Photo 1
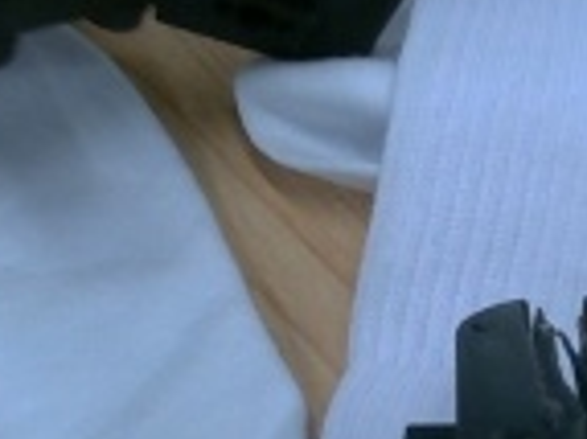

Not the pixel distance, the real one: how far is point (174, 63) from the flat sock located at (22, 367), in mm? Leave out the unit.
67
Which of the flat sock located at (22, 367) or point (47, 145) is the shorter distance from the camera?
flat sock located at (22, 367)
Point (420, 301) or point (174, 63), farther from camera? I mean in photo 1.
point (174, 63)
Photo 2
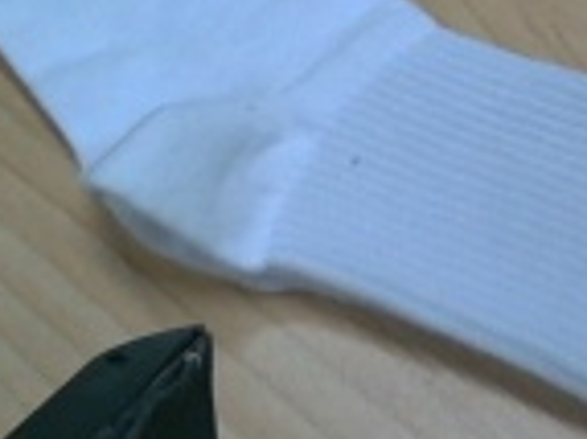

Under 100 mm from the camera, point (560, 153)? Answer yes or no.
no
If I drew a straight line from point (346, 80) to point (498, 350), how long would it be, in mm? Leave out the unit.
75
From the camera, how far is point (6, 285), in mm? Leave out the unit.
208
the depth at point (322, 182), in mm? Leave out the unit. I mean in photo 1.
164
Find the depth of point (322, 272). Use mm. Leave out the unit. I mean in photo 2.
179
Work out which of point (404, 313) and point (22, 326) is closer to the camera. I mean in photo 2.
point (404, 313)
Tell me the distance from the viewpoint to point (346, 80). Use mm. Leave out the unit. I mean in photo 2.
204
